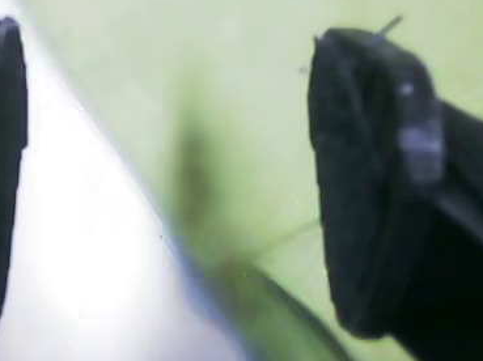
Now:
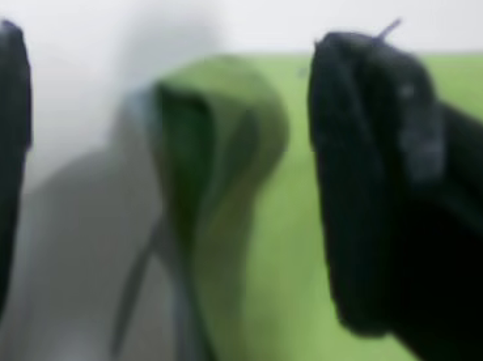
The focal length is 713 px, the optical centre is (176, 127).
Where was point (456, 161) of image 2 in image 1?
on the gripper
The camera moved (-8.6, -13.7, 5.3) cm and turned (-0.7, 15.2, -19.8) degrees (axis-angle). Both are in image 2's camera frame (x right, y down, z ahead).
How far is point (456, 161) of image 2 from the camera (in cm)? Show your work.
Same point in image 1: it moves with the camera, so can't triangulate
Estimated depth ≈ 7.6 cm
